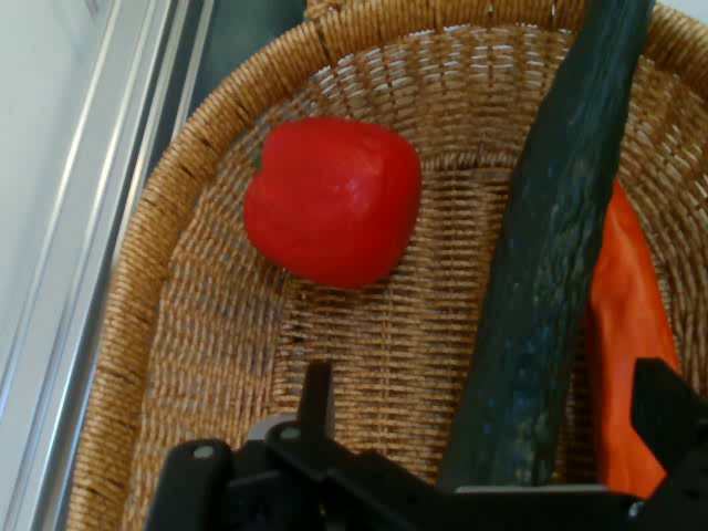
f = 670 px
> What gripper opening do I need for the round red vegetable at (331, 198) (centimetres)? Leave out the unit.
7
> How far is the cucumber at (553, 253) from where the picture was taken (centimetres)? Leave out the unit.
22
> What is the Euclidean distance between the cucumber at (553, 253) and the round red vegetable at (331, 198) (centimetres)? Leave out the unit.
9
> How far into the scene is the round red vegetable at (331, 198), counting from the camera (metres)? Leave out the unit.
0.26
